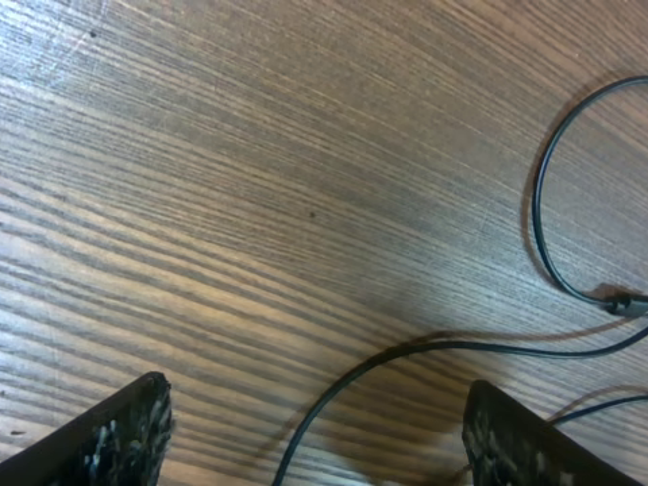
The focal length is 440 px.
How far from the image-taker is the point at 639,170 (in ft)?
0.712

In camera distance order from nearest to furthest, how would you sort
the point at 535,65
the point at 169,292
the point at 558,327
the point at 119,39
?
the point at 119,39 < the point at 169,292 < the point at 535,65 < the point at 558,327

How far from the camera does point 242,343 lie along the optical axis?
0.177m

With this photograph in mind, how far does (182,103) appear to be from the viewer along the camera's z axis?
15.2cm

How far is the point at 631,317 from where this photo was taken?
23.8 centimetres

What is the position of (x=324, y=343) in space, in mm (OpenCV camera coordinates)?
(0, 43, 188)

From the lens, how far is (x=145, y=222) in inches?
6.18

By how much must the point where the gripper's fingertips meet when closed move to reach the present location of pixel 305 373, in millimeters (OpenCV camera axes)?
(-7, 22, 93)

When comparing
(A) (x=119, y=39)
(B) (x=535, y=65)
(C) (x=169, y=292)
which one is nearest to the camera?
(A) (x=119, y=39)

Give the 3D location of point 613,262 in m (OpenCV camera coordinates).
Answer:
(0.150, 0.010, 0.225)

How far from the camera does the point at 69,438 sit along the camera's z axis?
64 mm

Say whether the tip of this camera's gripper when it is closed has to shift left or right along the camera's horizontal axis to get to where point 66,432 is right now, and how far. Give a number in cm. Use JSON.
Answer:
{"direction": "left", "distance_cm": 3.8}

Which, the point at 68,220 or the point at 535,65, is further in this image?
the point at 535,65

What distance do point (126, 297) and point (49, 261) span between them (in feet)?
0.093

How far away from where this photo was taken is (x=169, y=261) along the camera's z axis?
16.2 cm

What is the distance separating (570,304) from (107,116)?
0.225 metres

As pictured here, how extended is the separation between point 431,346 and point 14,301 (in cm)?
16.9

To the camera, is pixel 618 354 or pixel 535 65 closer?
pixel 535 65

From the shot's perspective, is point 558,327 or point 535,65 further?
point 558,327

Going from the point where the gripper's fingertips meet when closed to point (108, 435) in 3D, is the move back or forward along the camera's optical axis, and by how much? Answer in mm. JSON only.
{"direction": "back", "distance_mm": 26}

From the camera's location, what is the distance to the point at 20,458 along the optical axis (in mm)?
58

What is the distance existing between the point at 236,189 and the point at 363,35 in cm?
7.5

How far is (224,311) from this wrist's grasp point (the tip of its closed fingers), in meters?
0.086

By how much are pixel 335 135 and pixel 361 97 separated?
1.8 centimetres

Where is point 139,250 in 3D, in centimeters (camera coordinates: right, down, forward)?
(-6.7, 0.3, 15.8)

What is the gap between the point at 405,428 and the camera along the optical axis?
210mm
